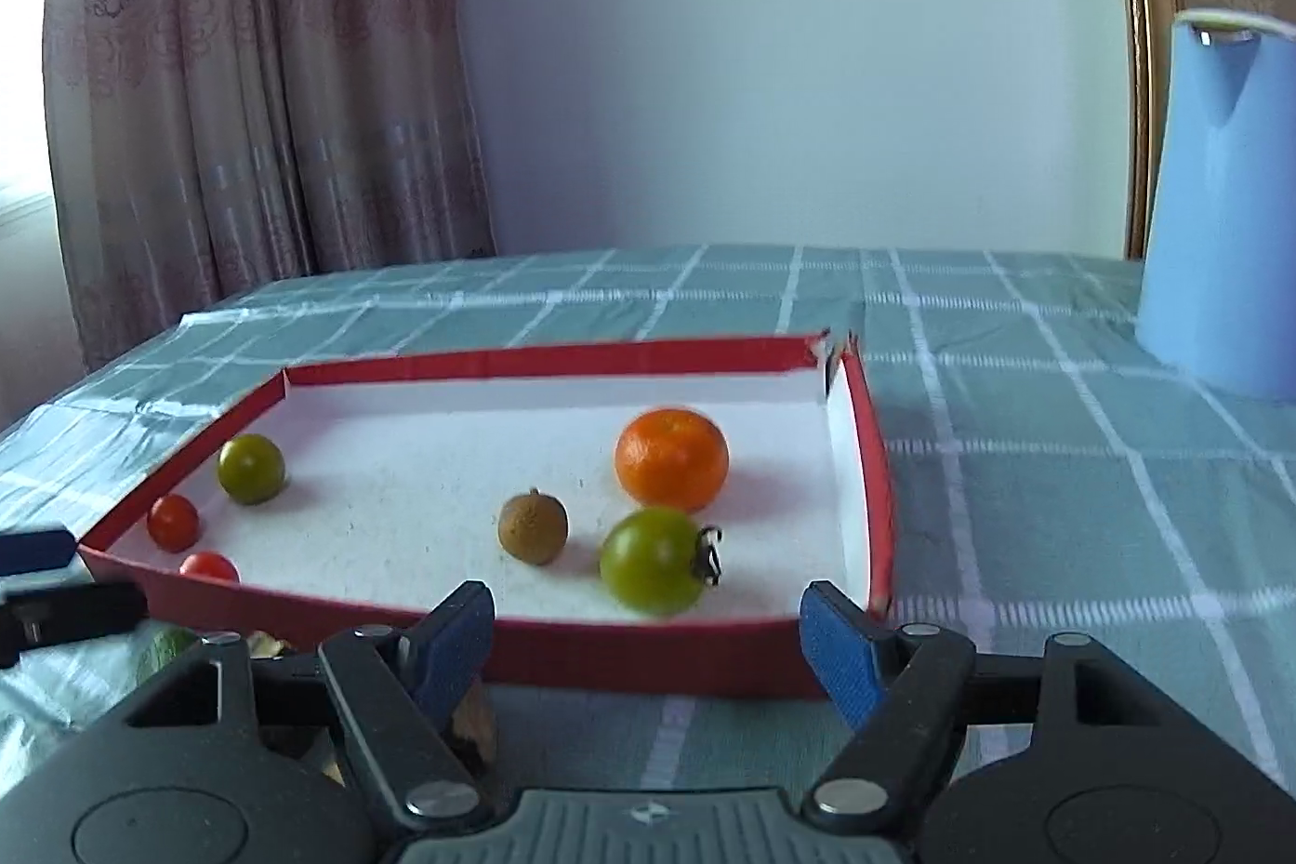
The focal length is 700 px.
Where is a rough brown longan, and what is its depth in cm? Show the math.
Location: (533, 525)
Endpoints: (499, 512), (566, 542)
Size in the image = √((566 - 499)² + (542 - 512)²) = 73 px
True size ≈ 2.6 cm
Distance from the camera = focal length · true size / size in the image = 700 · 2.6 / 73 = 24.9 cm
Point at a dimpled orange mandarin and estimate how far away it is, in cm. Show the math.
Location: (672, 458)
Endpoints: (615, 448), (729, 468)
Size in the image = √((729 - 615)² + (468 - 448)²) = 116 px
True size ≈ 4.4 cm
Distance from the camera = focal length · true size / size in the image = 700 · 4.4 / 116 = 26.6 cm
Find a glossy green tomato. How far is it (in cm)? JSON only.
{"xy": [654, 560], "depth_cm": 20.8}
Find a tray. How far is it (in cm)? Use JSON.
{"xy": [656, 651], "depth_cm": 17.6}
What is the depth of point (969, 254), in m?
0.581
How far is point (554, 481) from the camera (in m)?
0.297
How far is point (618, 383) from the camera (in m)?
0.349
